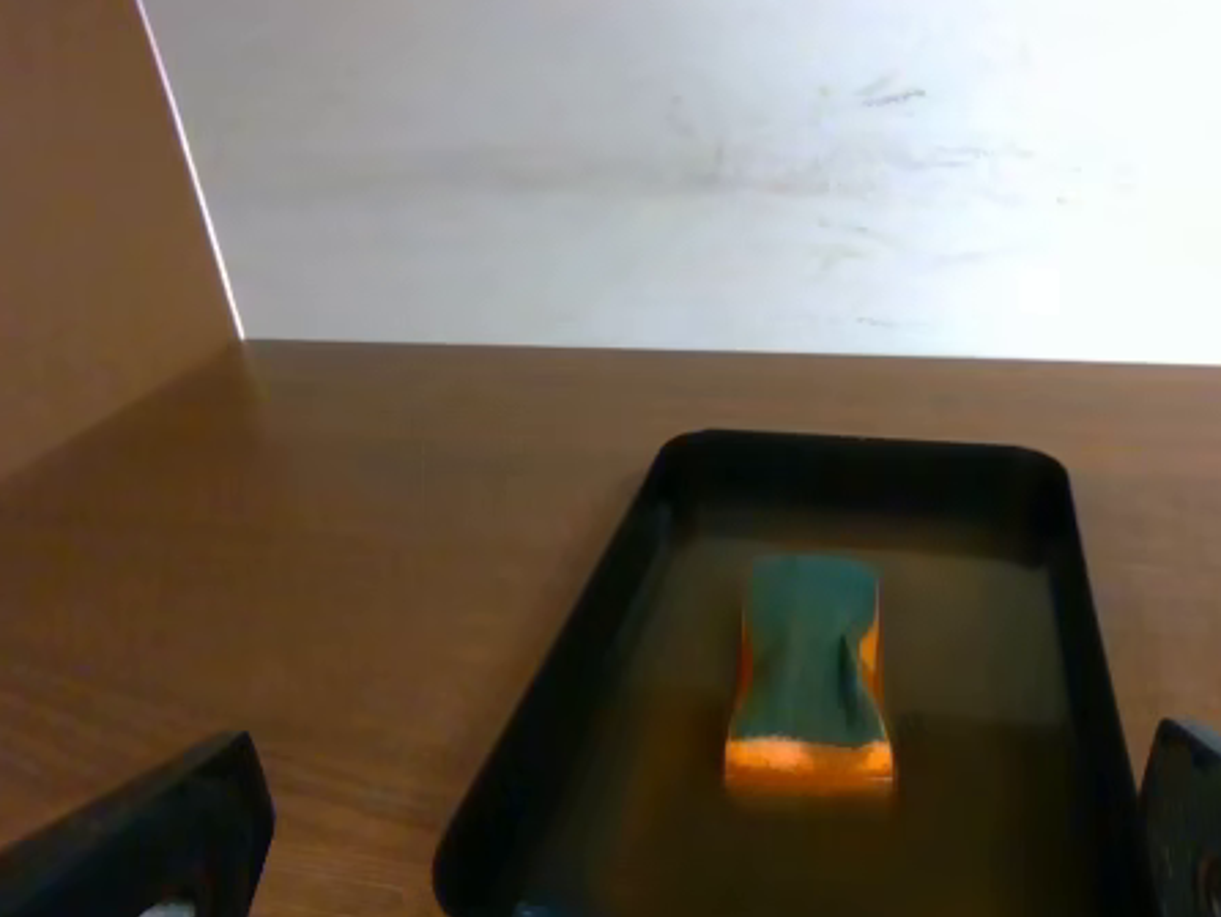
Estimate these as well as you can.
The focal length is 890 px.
**Question:** Looking at the picture, what's the actual width of the sponge in millimetres? A rough figure will do.
**Answer:** around 49 millimeters

**Question:** Using depth, how far is the black tray at [603, 852] from the sponge at [808, 743] in millimetres? A rough figure will do.
**Answer:** around 75 millimeters

**Question:** Depth reading at the sponge in millimetres? A rough figure will do.
**Answer:** around 297 millimeters

